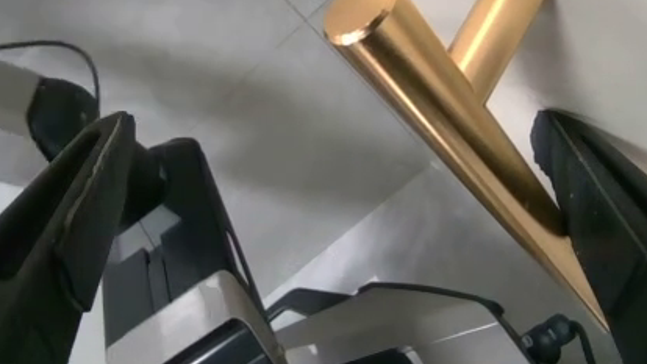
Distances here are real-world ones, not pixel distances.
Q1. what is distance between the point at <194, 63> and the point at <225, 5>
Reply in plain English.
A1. Best guess: 3.6 in.

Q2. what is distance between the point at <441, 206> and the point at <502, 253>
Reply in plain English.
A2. Best guess: 5.2 in.

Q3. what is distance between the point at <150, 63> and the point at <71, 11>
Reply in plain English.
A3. Best guess: 4.4 in.

